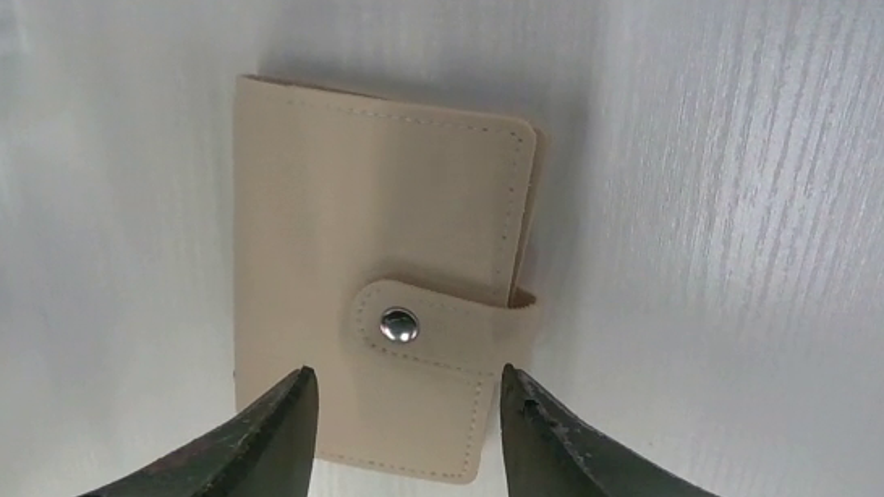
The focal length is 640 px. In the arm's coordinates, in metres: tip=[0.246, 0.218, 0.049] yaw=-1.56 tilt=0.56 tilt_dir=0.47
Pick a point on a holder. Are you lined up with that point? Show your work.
Holder: pixel (376, 290)
Where the gripper would land: (422, 357)
Offset right in the image ≈ -0.011 m
Offset up in the image ≈ 0.017 m
Image right, in the arm's axes = (cos(yaw), sin(yaw)) = (cos(-1.56), sin(-1.56)) = (0.011, -1.000)
Image up, in the arm's axes = (-sin(yaw), cos(yaw)) = (1.000, 0.011)
Move = offset right · image right + offset up · image up = -0.011 · (0.011, -1.000) + 0.017 · (1.000, 0.011) = (0.017, 0.011) m
Target = tip + move = (0.246, 0.218) + (0.017, 0.011) = (0.263, 0.229) m
Distance to move = √(0.017² + 0.011²) = 0.02025 m
Lined up (within 0.02 m)? 0.02025 ≥ 0.02, so no
